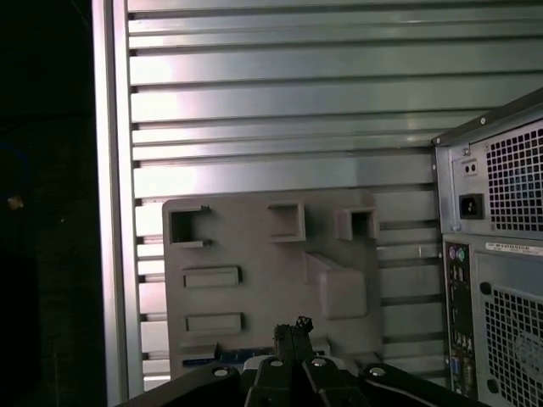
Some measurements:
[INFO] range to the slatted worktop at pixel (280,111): 0.355 meters
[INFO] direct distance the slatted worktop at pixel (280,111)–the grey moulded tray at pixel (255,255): 0.153 meters
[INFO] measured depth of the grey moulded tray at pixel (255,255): 0.342 meters
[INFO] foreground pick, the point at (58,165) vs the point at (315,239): The point at (315,239)
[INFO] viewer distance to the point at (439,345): 0.352 meters
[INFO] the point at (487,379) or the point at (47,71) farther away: The point at (47,71)
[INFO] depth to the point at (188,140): 0.352 meters
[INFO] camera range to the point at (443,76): 0.362 meters
